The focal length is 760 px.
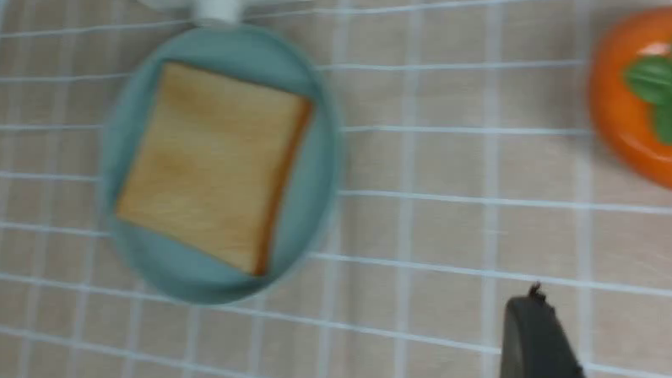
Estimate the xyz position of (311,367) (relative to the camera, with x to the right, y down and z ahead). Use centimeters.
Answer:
(-1.5, 10.6, 45.7)

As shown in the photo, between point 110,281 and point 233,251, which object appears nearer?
point 233,251

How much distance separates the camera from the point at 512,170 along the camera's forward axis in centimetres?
42.3

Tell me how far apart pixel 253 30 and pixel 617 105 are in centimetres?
24.0

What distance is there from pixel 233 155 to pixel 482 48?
16.1 cm

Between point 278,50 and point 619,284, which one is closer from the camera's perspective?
point 619,284

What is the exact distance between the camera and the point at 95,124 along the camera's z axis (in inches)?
22.29

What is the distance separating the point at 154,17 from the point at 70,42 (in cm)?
8.3

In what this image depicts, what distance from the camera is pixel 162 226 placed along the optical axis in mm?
485

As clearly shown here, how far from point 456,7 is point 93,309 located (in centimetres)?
32.1

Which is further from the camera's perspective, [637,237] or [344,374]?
[344,374]

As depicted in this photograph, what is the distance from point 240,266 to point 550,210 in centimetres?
17.9

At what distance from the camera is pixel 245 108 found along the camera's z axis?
466 mm

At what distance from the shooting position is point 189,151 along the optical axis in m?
0.480

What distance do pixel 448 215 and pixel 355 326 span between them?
0.084m

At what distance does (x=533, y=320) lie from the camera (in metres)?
0.107

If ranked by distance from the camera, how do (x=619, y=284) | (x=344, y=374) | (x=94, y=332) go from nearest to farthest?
(x=619, y=284) < (x=344, y=374) < (x=94, y=332)

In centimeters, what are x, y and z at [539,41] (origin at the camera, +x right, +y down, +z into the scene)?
(11.4, -8.3, 43.0)

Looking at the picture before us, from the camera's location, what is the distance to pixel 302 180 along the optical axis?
1.545 feet

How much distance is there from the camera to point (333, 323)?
45.5cm

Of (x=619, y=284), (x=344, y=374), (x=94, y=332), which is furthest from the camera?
(x=94, y=332)

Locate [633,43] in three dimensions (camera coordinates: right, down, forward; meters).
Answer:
(0.134, -0.066, 0.348)

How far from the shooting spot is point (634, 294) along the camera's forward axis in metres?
0.384
